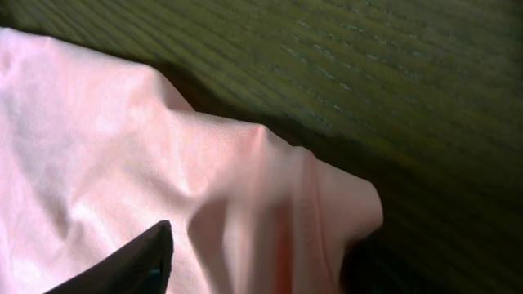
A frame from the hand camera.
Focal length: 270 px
### In the eye-in-hand camera, how far vertically is the pink cloth at (118, 162) from the gripper's approach line? Roughly is fine.
0.01 m up

### What forward advance puts the fingertips level with the pink cloth at (118, 162)?
[A] 0.04 m
[B] 0.13 m
[C] 0.07 m
[A] 0.04 m

### Say whether the arm needs to shift left or right to align with the pink cloth at (118, 162).
[A] left
[B] right
[A] left

